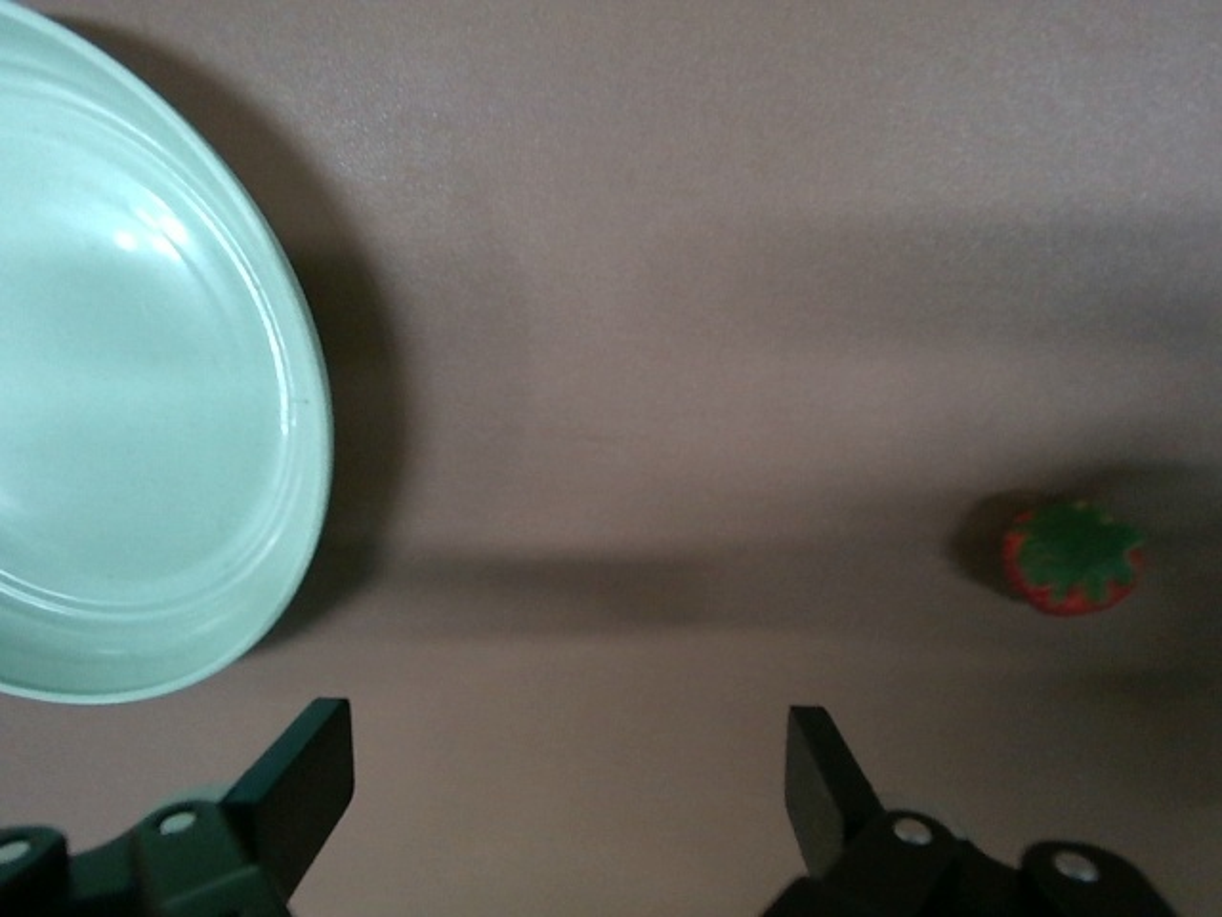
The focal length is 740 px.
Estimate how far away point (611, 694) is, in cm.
24.4
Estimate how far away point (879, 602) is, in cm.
22.4
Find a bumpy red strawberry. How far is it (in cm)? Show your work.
Position in the image: (1075, 562)
Opposite edges: (1073, 503), (1073, 614)
Size in the image = 614 - 503 = 111 px
Actual size ≈ 3.0 cm
Distance from the camera = focal length · actual size / size in the image = 740 · 3.0 / 111 = 20.0 cm
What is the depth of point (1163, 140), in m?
0.18
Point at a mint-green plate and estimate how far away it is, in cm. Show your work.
Position in the image: (167, 411)
Opposite edges: (165, 104), (165, 692)
Size in the image = 692 - 104 = 588 px
Actual size ≈ 17.2 cm
Distance from the camera = focal length · actual size / size in the image = 740 · 17.2 / 588 = 21.6 cm
